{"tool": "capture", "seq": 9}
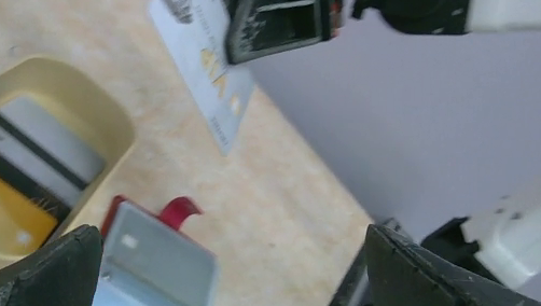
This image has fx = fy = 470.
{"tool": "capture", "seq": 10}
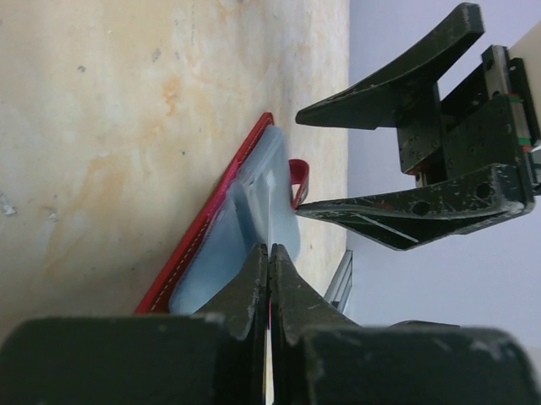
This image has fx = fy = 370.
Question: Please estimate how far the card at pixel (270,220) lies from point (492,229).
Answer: 58.1 cm

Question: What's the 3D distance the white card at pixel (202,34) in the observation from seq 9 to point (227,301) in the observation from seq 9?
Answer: 24.7 cm

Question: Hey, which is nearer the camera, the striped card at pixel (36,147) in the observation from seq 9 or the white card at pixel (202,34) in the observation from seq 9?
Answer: the white card

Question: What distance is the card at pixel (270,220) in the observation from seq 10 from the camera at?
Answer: 20.1 cm

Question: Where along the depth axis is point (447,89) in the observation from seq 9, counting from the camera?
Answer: 72.9 cm

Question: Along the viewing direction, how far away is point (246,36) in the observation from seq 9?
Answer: 23.3 cm

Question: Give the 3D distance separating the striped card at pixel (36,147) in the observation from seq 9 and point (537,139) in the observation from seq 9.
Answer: 66.6 cm

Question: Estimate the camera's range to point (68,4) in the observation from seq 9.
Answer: 49.9 cm

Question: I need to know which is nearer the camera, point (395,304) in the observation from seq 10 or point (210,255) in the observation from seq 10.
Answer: point (210,255) in the observation from seq 10

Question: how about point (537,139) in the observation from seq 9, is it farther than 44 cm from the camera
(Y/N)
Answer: Y

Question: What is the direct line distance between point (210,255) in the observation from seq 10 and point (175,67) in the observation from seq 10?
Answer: 7.4 cm

